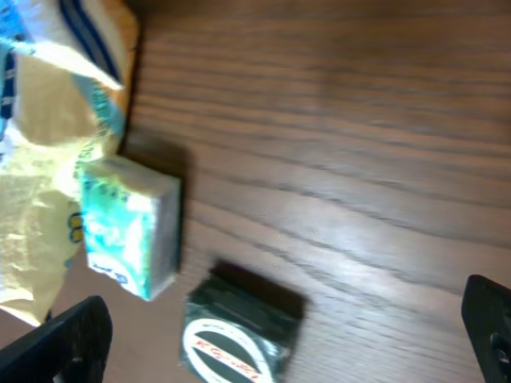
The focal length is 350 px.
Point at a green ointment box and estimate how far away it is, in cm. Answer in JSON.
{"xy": [128, 193], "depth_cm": 17.2}
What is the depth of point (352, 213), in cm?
15.7
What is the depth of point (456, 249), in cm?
14.3
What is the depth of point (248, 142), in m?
0.168
